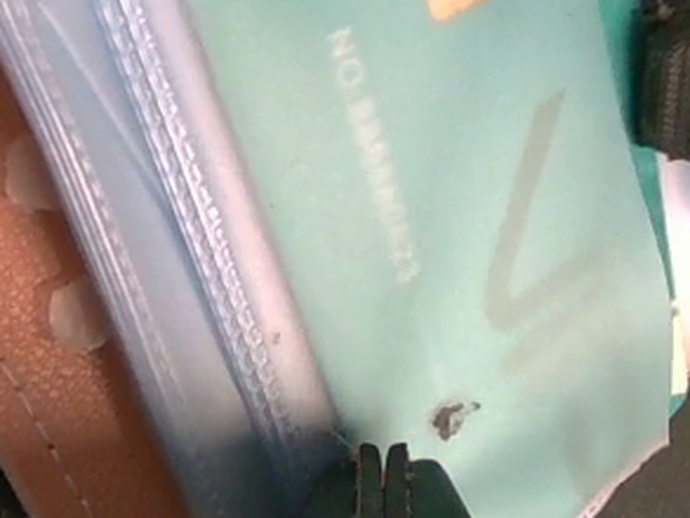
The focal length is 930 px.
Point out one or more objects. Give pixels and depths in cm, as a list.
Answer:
- teal card [425, 203]: 9.5 cm

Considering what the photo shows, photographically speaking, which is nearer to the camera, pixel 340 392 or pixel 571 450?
pixel 340 392

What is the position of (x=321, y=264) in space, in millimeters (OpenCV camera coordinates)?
(-2, 0, 88)

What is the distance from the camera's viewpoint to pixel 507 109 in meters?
0.100

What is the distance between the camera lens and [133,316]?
7.7cm

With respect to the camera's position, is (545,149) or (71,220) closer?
(71,220)

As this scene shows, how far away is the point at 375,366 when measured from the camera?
94 mm

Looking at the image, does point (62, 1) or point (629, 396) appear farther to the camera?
point (629, 396)

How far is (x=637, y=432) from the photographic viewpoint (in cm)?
13.0

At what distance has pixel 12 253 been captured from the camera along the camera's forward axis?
7.4 cm

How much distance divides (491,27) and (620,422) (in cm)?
6.0

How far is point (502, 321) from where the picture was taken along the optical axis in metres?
0.106

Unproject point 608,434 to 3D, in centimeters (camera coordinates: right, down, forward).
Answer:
(3.6, 2.4, 12.5)

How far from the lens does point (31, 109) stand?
69mm

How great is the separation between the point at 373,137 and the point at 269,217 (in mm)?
14

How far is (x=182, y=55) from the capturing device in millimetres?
74

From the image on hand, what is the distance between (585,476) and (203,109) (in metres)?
0.076
